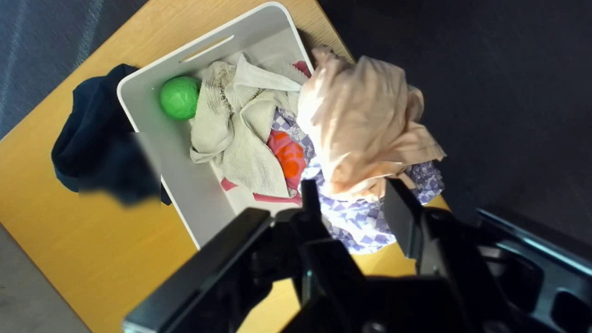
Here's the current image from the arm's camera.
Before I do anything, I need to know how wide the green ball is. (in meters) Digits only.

0.066

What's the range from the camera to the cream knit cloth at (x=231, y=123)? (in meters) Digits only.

0.621

